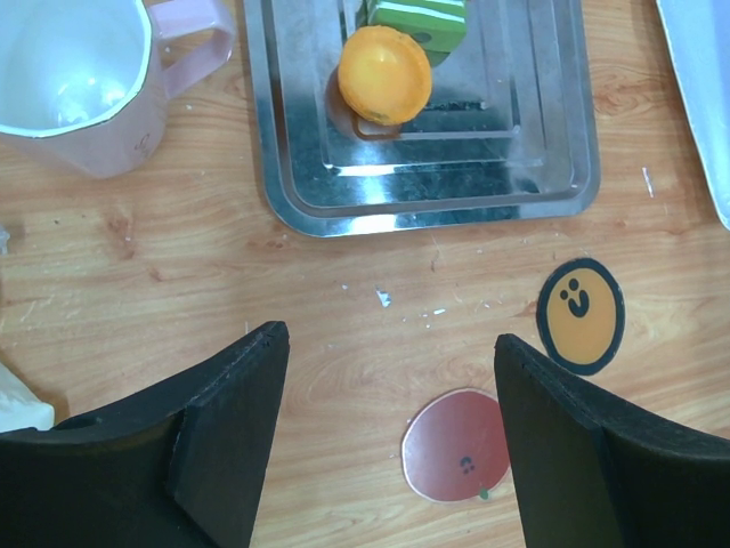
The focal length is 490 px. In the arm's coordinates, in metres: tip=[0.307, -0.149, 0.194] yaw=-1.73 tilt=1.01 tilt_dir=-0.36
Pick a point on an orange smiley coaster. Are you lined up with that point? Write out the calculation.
Orange smiley coaster: pixel (581, 313)
Spot straight below the gripper: (308, 333)
Error right in the image: about 0.214 m
Error up in the image: about 0.020 m
Image right, in the arm's axes = (cos(yaw), sin(yaw)) = (cos(-1.73), sin(-1.73)) = (-0.159, -0.987)
Image up, in the arm's axes = (-sin(yaw), cos(yaw)) = (0.987, -0.159)
Move = error right * image right + error up * image up = 0.214 * (-0.159, -0.987) + 0.020 * (0.987, -0.159) = (-0.014, -0.214) m
Goal = tip + move = (0.307, -0.149) + (-0.014, -0.214) = (0.293, -0.363) m
Distance to move = sqrt((-0.014)^2 + (-0.214)^2) = 0.214 m
Lined up (within 0.02 m)? 0.214 >= 0.02, so no
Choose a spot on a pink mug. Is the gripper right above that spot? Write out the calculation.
Pink mug: pixel (43, 67)
Spot straight below the gripper: (308, 333)
Error right in the image: about -0.151 m
Error up in the image: about 0.139 m
Image right, in the arm's axes = (cos(yaw), sin(yaw)) = (cos(-1.73), sin(-1.73)) = (-0.159, -0.987)
Image up, in the arm's axes = (-sin(yaw), cos(yaw)) = (0.987, -0.159)
Move = error right * image right + error up * image up = -0.151 * (-0.159, -0.987) + 0.139 * (0.987, -0.159) = (0.161, 0.127) m
Goal = tip + move = (0.307, -0.149) + (0.161, 0.127) = (0.468, -0.022) m
Distance to move = sqrt(0.161^2 + 0.127^2) = 0.205 m
Lined up (within 0.02 m)? 0.205 >= 0.02, so no
